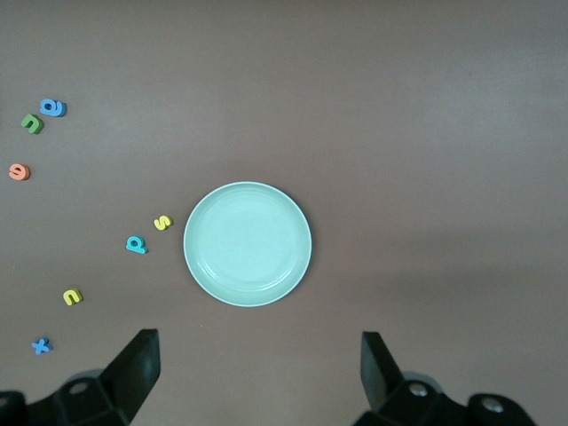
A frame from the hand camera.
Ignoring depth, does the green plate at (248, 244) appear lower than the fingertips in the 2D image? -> No.
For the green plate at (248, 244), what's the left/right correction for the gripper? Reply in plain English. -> Seen from the wrist camera, the green plate at (248, 244) is offset from the fingertips by 1.8in to the left.
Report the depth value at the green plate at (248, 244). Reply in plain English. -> The green plate at (248, 244) lies at roughly 21.8in from the camera.
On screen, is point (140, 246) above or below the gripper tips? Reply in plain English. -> In the shot, point (140, 246) is above the gripper tips.
